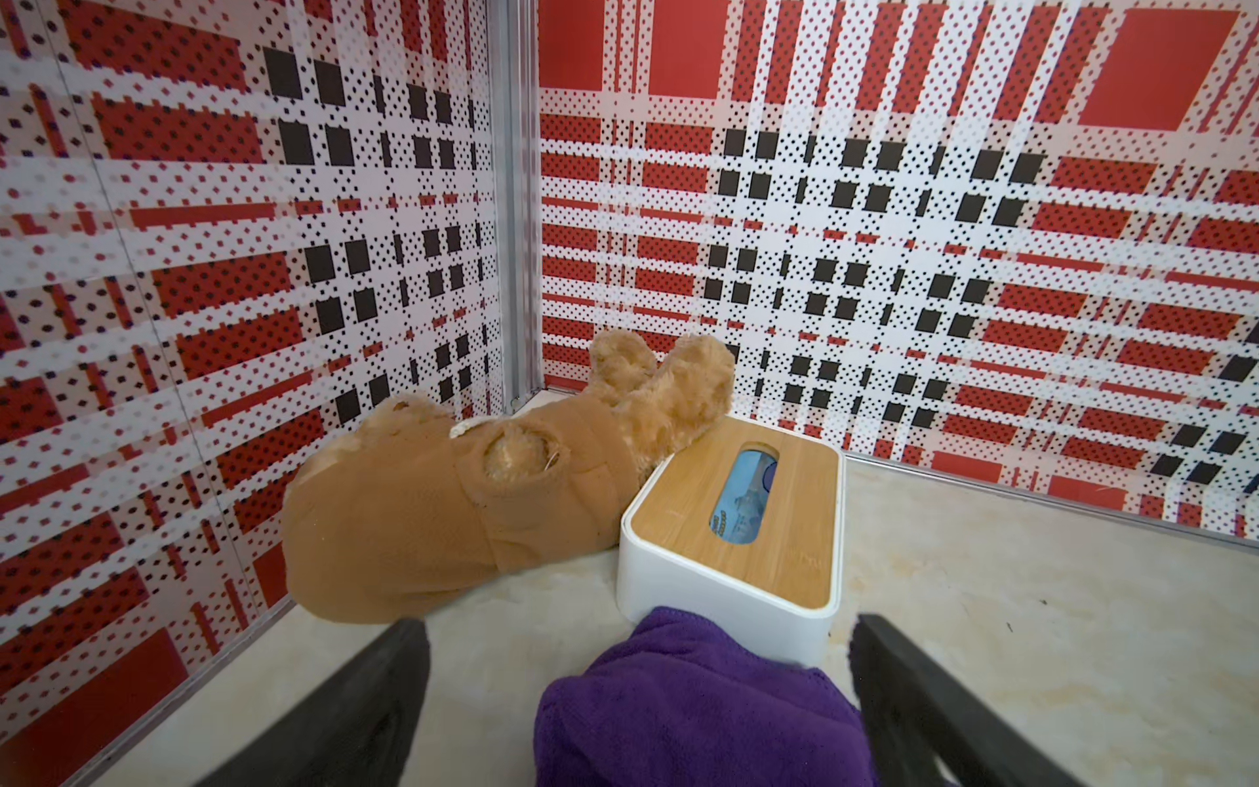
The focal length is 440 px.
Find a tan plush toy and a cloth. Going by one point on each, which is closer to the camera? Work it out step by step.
Tan plush toy: at (437, 519), depth ≈ 23.9 cm
Cloth: at (696, 709), depth ≈ 16.8 cm
Comparison: 16.8 < 23.9
Closer: cloth
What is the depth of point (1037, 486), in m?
0.49
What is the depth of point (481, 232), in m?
0.49
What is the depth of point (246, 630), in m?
0.30
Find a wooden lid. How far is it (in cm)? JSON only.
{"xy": [736, 538], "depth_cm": 26.3}
